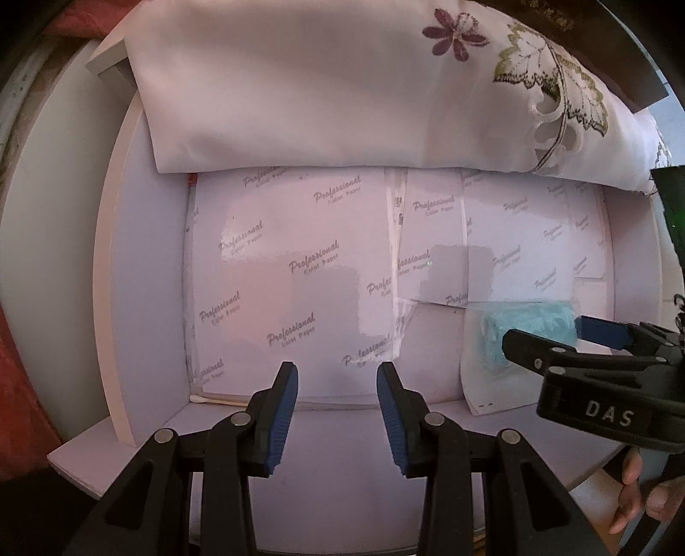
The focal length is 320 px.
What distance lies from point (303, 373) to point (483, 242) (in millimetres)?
184

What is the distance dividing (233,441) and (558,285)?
28.4 cm

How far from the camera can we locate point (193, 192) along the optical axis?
224 mm

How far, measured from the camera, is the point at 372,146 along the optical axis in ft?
0.622

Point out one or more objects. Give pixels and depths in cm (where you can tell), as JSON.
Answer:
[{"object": "cotton swab", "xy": [218, 401], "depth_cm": 23.7}, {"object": "packet", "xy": [531, 321]}]

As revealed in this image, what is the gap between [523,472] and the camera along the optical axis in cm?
5.4

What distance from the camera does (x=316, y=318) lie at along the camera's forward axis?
0.745 feet

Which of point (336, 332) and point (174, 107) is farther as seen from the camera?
point (336, 332)

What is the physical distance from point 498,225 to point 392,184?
0.099 meters

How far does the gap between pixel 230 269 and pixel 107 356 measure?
118 mm

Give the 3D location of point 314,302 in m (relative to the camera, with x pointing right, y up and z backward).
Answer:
(-0.011, 0.004, -0.226)

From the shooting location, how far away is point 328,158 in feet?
0.649

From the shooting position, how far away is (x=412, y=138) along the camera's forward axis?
0.184m

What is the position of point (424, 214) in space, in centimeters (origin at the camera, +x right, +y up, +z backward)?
(7.7, 7.4, -21.8)

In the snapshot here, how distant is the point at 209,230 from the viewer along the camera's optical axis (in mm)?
225

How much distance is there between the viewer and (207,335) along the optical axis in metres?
0.233

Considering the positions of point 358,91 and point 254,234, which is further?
point 254,234
